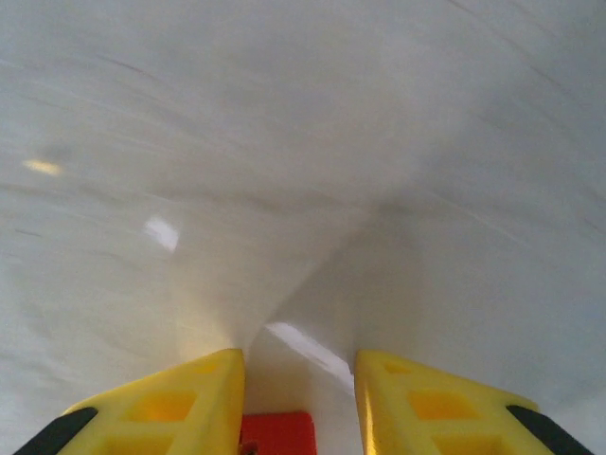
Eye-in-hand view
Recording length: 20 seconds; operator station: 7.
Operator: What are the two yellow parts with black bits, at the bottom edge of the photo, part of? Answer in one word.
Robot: Gripper
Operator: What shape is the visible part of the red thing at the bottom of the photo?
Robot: The visible part of the red thing is roughly rectangular with slightly rounded corners.
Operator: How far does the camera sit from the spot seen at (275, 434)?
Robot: about 9.4 centimeters
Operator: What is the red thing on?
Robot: A shiny grey surface
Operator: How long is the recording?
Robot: The recording is 20 seconds long.
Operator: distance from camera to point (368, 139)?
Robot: about 7.6 centimeters
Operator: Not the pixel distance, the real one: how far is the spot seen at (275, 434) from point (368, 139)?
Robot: about 7.5 centimeters
